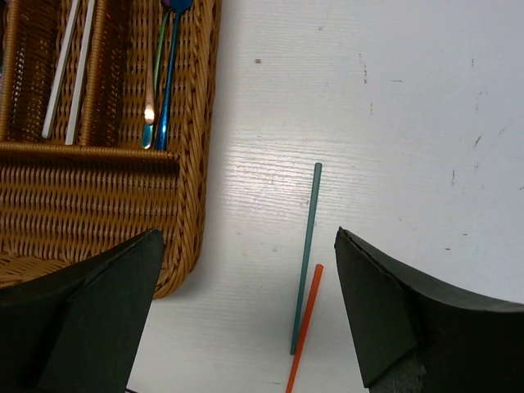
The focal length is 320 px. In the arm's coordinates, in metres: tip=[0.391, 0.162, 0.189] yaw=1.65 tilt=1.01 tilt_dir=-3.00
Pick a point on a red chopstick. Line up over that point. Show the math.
Red chopstick: at (319, 268)
Going straight down, the gripper lands at: (274, 239)
Offset right in the image ≈ 0.044 m
Offset up in the image ≈ -0.028 m
Image right, in the arm's axes = (cos(yaw), sin(yaw)) = (cos(1.65), sin(1.65)) = (-0.079, 0.997)
Image up, in the arm's axes = (-sin(yaw), cos(yaw)) = (-0.997, -0.079)
Move = offset right × image right + offset up × image up = 0.044 × (-0.079, 0.997) + (-0.028) × (-0.997, -0.079) = (0.024, 0.046) m
New position = tip + move = (0.391, 0.162) + (0.024, 0.046) = (0.415, 0.208) m
Distance to move = √(0.024² + 0.046²) = 0.052 m
Lined up before the move (within 0.02 m)? 0.052 ≥ 0.02, so no
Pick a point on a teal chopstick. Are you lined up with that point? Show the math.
Teal chopstick: at (317, 173)
Going straight down, the gripper lands at: (274, 239)
Offset right in the image ≈ 0.043 m
Offset up in the image ≈ 0.064 m
Image right, in the arm's axes = (cos(yaw), sin(yaw)) = (cos(1.65), sin(1.65)) = (-0.079, 0.997)
Image up, in the arm's axes = (-sin(yaw), cos(yaw)) = (-0.997, -0.079)
Move = offset right × image right + offset up × image up = 0.043 × (-0.079, 0.997) + 0.064 × (-0.997, -0.079) = (-0.067, 0.038) m
New position = tip + move = (0.391, 0.162) + (-0.067, 0.038) = (0.324, 0.200) m
Distance to move = √((-0.067)² + 0.038²) = 0.077 m
Lined up (within 0.02 m)? 0.077 ≥ 0.02, so no
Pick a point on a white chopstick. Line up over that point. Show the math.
White chopstick: at (68, 37)
Going straight down, the gripper lands at: (274, 239)
Offset right in the image ≈ -0.221 m
Offset up in the image ≈ 0.213 m
Image right, in the arm's axes = (cos(yaw), sin(yaw)) = (cos(1.65), sin(1.65)) = (-0.079, 0.997)
Image up, in the arm's axes = (-sin(yaw), cos(yaw)) = (-0.997, -0.079)
Move = offset right × image right + offset up × image up = -0.221 × (-0.079, 0.997) + 0.213 × (-0.997, -0.079) = (-0.195, -0.237) m
New position = tip + move = (0.391, 0.162) + (-0.195, -0.237) = (0.196, -0.075) m
Distance to move = √((-0.195)² + (-0.237)²) = 0.307 m
Lined up before the move (within 0.02 m)? 0.307 ≥ 0.02, so no
